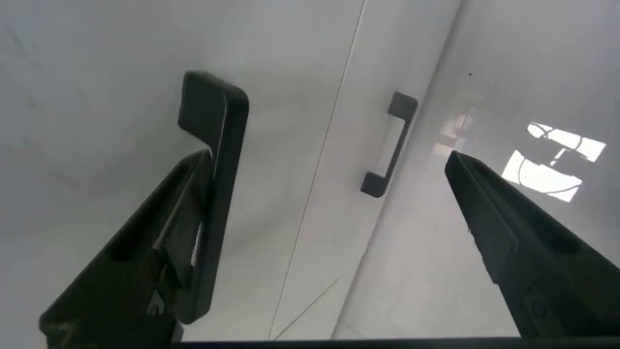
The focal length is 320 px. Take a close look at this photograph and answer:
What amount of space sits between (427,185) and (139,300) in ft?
1.61

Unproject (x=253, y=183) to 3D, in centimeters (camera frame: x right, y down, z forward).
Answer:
(-3.1, 0.3, 18.2)

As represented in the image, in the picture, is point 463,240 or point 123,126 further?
point 463,240

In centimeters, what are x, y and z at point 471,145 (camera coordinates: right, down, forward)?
(24.2, -4.7, 46.2)

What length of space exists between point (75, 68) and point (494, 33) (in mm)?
495

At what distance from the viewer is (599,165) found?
38.8 cm

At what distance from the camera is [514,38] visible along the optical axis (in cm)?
41.4

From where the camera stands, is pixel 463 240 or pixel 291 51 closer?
pixel 291 51

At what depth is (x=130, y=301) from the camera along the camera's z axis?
0.07 metres

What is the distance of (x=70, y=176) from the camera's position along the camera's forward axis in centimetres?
9.5

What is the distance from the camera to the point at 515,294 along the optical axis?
0.09 m

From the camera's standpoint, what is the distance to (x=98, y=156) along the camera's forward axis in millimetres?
100

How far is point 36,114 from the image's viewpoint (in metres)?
0.08

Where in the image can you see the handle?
(215, 194)

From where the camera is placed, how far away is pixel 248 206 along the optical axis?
0.615 ft

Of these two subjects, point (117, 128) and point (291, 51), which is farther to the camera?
point (291, 51)

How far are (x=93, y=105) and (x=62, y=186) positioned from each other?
0.086 feet

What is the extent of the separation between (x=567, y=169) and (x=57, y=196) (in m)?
0.52
